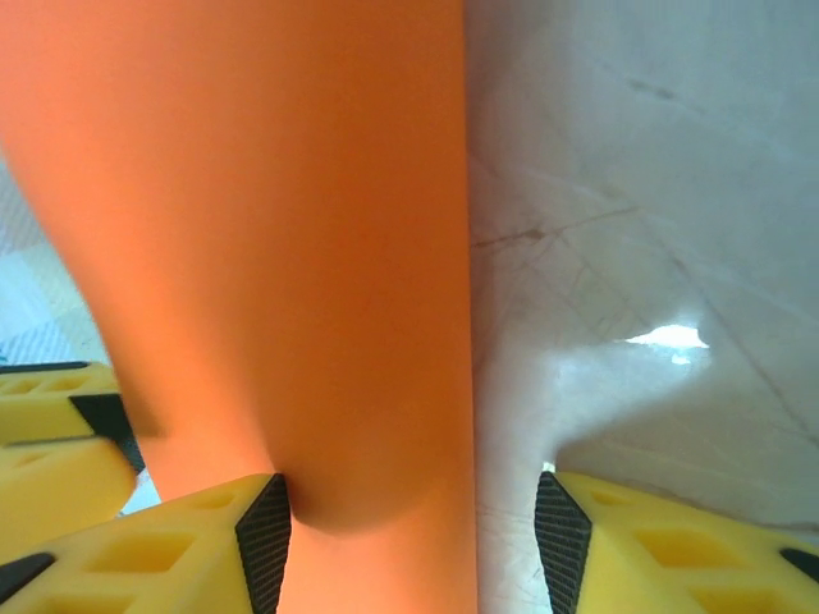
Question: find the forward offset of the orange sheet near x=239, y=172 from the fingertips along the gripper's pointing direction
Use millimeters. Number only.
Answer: 11

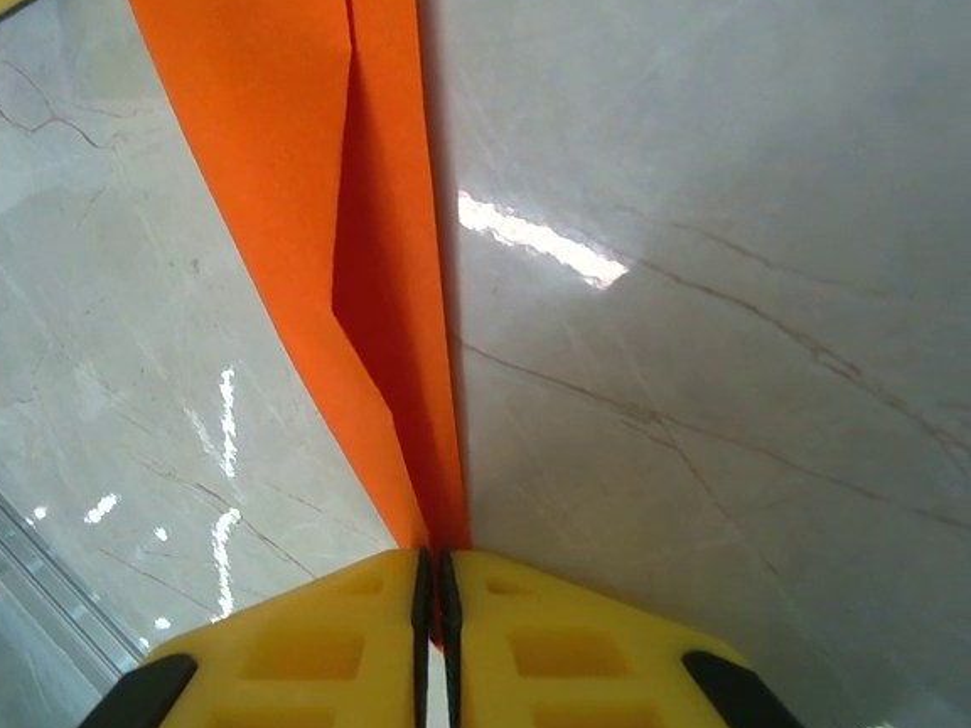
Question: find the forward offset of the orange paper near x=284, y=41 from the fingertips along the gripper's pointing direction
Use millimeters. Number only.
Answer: 9

